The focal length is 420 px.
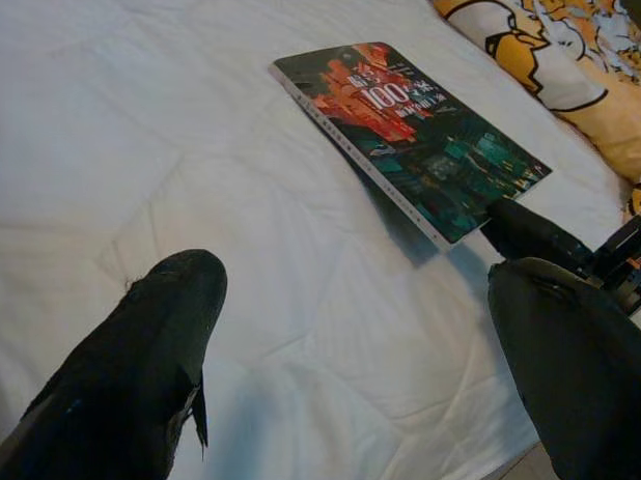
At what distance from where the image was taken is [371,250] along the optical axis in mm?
286

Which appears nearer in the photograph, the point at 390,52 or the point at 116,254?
the point at 116,254

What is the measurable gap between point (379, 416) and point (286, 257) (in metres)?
0.107

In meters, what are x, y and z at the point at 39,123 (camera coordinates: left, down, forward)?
(0.139, -0.057, 0.207)

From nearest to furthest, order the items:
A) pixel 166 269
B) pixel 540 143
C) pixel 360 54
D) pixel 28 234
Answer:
pixel 166 269, pixel 28 234, pixel 360 54, pixel 540 143

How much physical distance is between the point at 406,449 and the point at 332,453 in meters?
0.062

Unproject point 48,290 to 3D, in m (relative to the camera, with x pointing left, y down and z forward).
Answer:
(0.114, 0.021, 0.175)

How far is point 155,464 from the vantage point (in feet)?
0.218

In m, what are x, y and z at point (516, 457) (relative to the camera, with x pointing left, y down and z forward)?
(-0.155, 0.173, 0.332)

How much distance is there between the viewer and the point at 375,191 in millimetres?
316

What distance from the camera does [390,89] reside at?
0.374 m

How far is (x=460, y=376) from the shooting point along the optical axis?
29.1cm

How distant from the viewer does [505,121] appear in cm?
49.9

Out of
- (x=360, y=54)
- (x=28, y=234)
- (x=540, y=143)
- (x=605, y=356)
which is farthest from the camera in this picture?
(x=540, y=143)

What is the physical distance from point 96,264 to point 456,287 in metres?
0.239

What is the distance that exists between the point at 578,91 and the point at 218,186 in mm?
532

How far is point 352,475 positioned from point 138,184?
0.626ft

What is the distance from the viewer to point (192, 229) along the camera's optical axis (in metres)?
0.223

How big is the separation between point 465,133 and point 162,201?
263mm

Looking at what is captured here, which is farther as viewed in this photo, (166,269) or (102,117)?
(102,117)

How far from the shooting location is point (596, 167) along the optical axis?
22.13 inches

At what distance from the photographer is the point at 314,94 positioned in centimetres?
32.7
